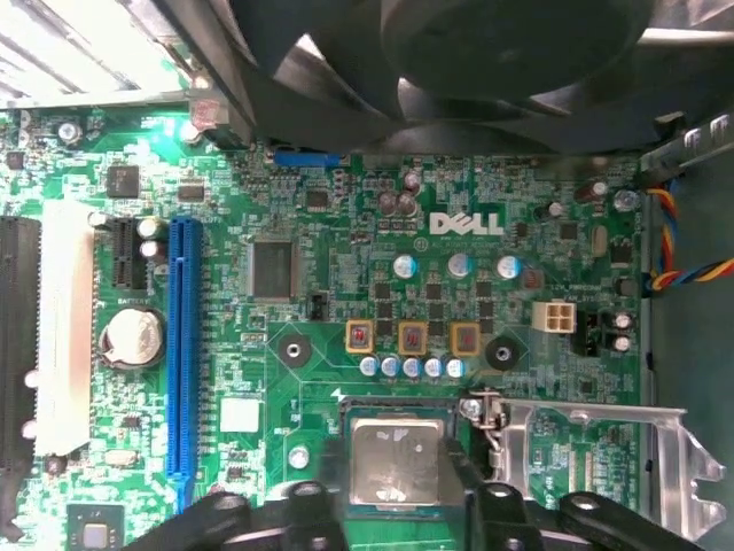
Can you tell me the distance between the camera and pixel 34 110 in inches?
6.58

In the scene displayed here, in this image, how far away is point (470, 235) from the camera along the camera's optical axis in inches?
6.38

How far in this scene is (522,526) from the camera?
91 millimetres

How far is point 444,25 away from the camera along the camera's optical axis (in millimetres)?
59

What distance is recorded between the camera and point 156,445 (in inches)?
6.42

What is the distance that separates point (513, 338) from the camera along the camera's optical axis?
16.1cm

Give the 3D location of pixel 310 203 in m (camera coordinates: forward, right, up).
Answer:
(0.163, -0.020, 0.028)

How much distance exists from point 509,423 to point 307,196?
106mm

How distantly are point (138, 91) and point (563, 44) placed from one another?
0.139 meters

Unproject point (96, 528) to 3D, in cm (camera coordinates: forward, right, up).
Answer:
(16.2, -9.8, -8.9)

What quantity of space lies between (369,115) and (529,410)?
10.9cm

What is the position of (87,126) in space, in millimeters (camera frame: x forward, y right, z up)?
(166, -104, 57)

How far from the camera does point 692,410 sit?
148 millimetres

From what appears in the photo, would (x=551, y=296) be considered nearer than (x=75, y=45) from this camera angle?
No

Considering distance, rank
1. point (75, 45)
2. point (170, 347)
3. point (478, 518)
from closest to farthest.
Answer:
point (478, 518) → point (75, 45) → point (170, 347)

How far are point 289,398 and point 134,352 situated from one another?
0.056 m

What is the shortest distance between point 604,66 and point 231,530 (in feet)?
0.357

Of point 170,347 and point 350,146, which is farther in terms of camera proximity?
point 170,347

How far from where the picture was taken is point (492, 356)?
16.1cm

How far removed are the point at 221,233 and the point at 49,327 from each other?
64 millimetres

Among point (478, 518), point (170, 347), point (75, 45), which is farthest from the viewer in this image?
point (170, 347)

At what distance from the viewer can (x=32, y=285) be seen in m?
0.158

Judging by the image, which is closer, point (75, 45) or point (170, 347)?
point (75, 45)
